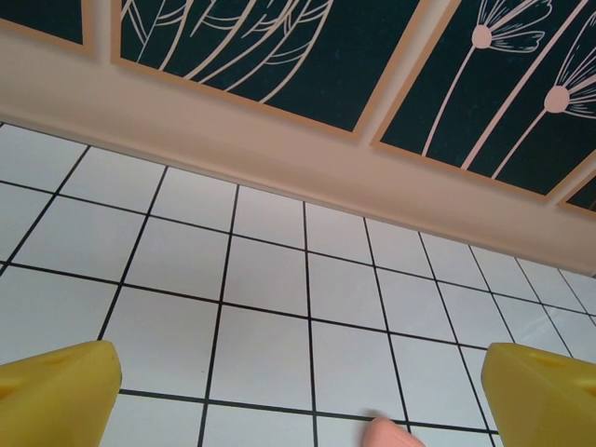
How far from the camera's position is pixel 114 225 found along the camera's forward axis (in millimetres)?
406

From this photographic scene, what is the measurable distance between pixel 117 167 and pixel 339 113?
297 millimetres

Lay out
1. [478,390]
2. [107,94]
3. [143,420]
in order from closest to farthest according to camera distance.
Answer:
[143,420]
[478,390]
[107,94]

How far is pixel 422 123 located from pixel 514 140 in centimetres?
14.3

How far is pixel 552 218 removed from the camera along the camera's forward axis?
63.2cm

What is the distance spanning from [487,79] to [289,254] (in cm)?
33.6

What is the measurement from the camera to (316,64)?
0.449 meters

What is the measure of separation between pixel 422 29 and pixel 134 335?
17.61 inches

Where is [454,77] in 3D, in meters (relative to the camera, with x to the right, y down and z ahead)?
(0.200, -0.187, 0.462)

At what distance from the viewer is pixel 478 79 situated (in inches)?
18.23

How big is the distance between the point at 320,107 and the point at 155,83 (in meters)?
0.213

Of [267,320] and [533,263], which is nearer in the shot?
[267,320]

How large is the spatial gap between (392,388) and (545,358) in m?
0.344

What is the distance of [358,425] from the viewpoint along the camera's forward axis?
34.5 centimetres

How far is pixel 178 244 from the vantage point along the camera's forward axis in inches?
16.50

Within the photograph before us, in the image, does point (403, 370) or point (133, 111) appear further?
point (133, 111)

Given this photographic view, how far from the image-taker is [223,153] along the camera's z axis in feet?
1.745

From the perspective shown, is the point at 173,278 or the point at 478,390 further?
the point at 478,390

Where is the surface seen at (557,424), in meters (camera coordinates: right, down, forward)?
(0.047, 0.035, 0.065)

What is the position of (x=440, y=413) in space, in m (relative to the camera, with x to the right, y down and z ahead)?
(0.152, 0.197, 0.384)

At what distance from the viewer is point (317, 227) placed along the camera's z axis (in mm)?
522

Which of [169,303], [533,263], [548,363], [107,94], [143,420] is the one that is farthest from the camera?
[533,263]

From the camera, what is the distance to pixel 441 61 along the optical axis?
448 mm
